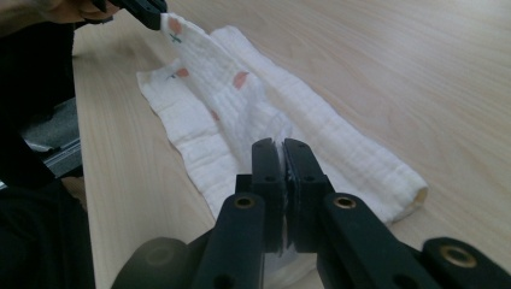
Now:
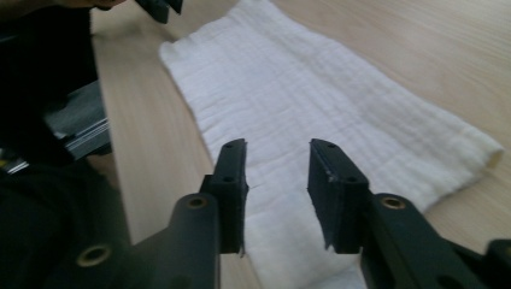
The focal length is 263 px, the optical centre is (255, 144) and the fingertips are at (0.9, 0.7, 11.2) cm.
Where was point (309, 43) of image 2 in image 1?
[272, 77]
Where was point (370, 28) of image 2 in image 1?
[331, 61]
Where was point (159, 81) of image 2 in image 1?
[134, 107]
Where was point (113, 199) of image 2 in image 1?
[83, 226]
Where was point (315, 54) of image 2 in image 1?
[276, 88]
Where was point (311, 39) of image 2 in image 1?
[274, 73]
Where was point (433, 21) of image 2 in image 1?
[386, 56]
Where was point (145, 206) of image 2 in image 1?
[109, 236]
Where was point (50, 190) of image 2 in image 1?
[20, 217]
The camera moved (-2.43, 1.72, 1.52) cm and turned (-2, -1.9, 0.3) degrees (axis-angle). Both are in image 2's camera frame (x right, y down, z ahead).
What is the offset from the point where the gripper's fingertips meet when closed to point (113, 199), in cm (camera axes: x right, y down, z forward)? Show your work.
In image 1: (83, 226)
Lens distortion: small, but there's too little parallax to triangulate reliably
Depth by eye ≈ 27.2 cm
Right of the camera = (x - centre x) × depth / focal length = (113 - 255) × 27.2 / 263 = -14.7 cm
Down from the camera = (y - centre y) × depth / focal length = (199 - 144) × 27.2 / 263 = 5.7 cm
From the fingertips = (right, down, depth) - fingertips = (-14.7, 5.7, 27.2) - (0.9, 0.7, 11.2) = (-15.6, 5.0, 16.0) cm
Between the fingers? no
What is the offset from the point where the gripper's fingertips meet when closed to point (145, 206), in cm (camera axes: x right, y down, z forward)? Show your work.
In image 1: (109, 236)
Lens distortion: small
Corrected for the turn = (109, 236) rotated by (2, 1.9, -0.3) degrees = (122, 225)
Shift in x = 122 - 145 = -23 px
Pixels from centre = 122 - 255 = -133 px
Depth = (focal length × move right - pixels from centre × move ahead) / shift = (263 × (-2.43) - (-133) × 1.52) / (-23) = (-639.09 - (-202.16)) / (-23) = -436.93 / (-23) = 19.0 cm
Right of the camera = (x - centre x) × depth / focal length = (145 - 255) × 19.0 / 263 = -7.9 cm
Down from the camera = (y - centre y) × depth / focal length = (206 - 144) × 19.0 / 263 = 4.5 cm
From the fingertips = (right, down, depth) - fingertips = (-7.9, 4.5, 19.0) - (0.9, 0.7, 11.2) = (-8.8, 3.8, 7.8) cm
Between the fingers? no
